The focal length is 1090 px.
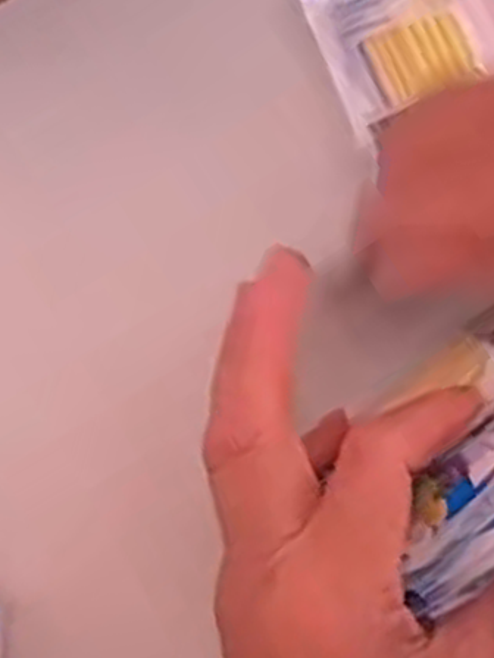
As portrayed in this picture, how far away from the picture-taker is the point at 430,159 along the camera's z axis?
0.997ft

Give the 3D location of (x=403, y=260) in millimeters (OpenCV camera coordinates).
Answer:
(46, -20, 321)

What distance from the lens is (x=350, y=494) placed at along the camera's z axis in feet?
0.957

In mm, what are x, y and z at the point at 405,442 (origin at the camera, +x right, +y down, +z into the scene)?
(42, 30, 297)

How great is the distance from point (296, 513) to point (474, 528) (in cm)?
4.9

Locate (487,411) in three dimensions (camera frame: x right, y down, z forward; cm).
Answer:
(7.0, 2.4, 32.0)

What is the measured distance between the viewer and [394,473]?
29.3cm

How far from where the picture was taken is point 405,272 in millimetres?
322

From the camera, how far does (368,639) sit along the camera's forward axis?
28.7 centimetres

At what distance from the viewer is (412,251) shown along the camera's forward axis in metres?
0.316

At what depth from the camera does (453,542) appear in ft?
0.997

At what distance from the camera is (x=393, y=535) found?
29.2 cm

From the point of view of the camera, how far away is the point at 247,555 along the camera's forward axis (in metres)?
0.311
